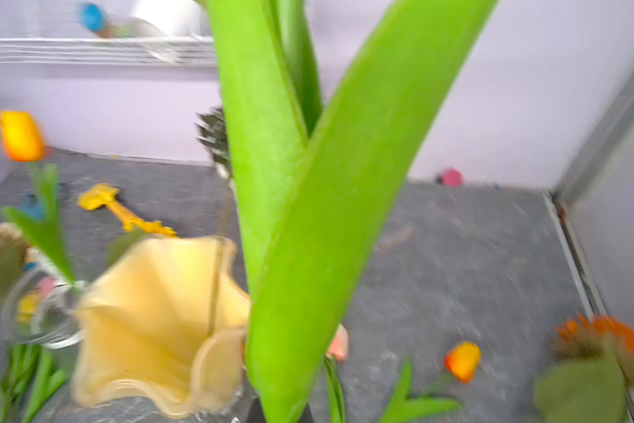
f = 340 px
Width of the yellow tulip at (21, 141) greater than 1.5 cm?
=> yes
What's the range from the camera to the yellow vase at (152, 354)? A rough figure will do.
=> Close to 31 cm.
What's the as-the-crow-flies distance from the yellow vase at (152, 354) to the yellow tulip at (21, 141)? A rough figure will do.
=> Straight line: 22 cm.
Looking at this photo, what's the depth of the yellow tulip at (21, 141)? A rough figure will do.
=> About 31 cm.
